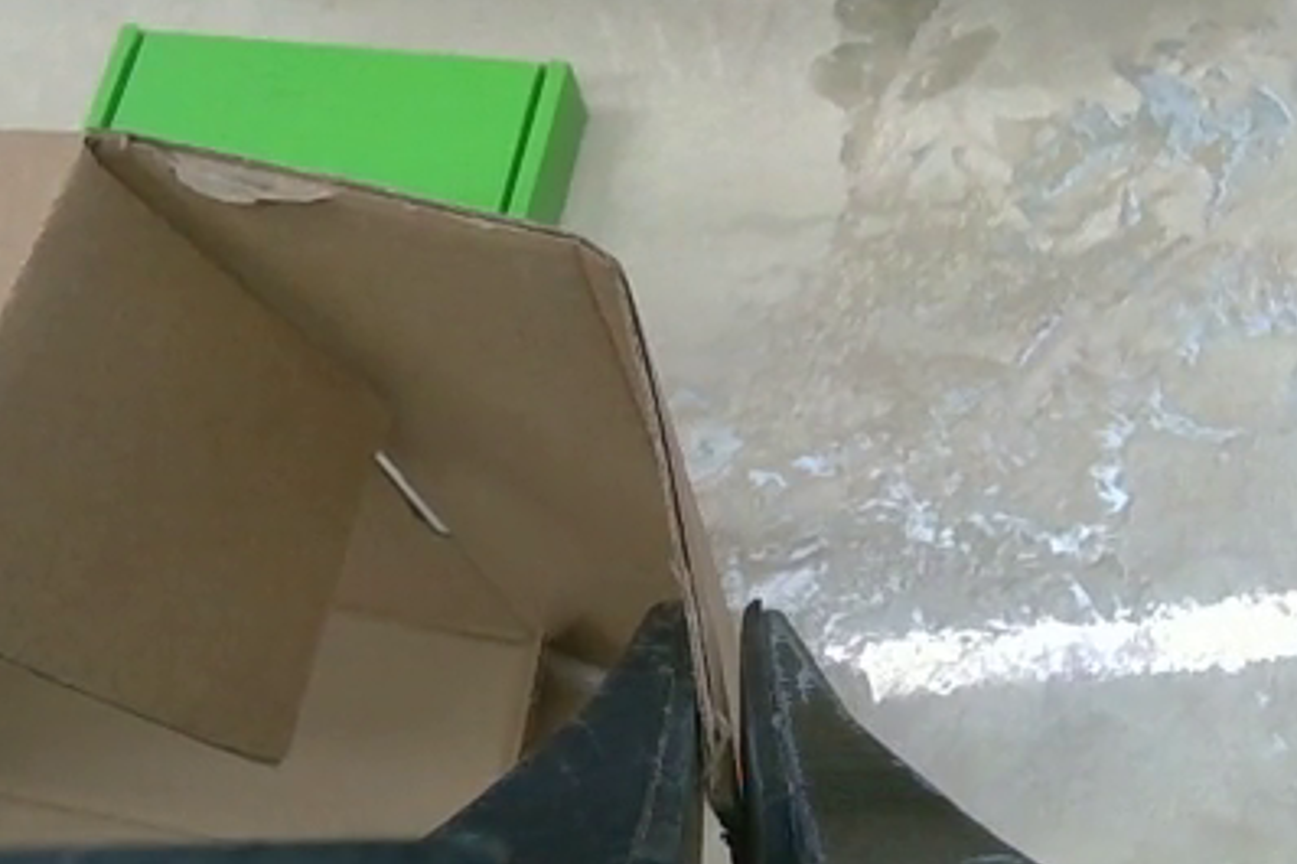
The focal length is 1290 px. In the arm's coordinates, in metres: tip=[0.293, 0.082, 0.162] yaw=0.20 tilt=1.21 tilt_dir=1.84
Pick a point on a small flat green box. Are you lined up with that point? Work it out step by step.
Small flat green box: at (337, 119)
Where the gripper would land, going straight down: (854, 770)
Error right in the image ≈ -0.123 m
Error up in the image ≈ 0.163 m
Image right, in the arm's axes = (cos(yaw), sin(yaw)) = (cos(0.20), sin(0.20)) = (0.980, 0.199)
Image up, in the arm's axes = (-sin(yaw), cos(yaw)) = (-0.199, 0.980)
Move = error right * image right + error up * image up = -0.123 * (0.980, 0.199) + 0.163 * (-0.199, 0.980) = (-0.153, 0.135) m
Target = tip + move = (0.293, 0.082) + (-0.153, 0.135) = (0.140, 0.217) m
Length of the move = sqrt((-0.153)^2 + 0.135^2) = 0.204 m
Lined up (within 0.02 m)? 0.204 >= 0.02, so no
